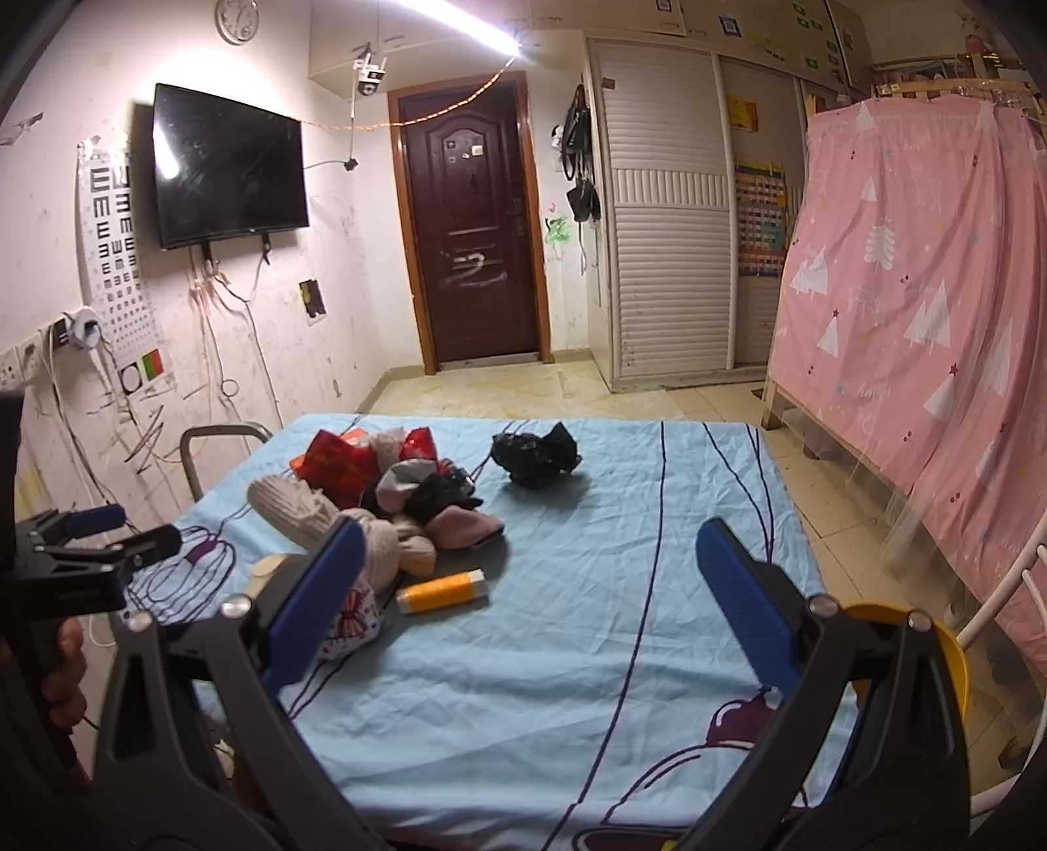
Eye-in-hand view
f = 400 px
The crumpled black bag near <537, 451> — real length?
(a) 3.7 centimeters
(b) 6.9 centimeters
b
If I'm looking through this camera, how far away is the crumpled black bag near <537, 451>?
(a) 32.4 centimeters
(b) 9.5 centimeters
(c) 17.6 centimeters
a
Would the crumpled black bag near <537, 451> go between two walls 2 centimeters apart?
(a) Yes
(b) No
b
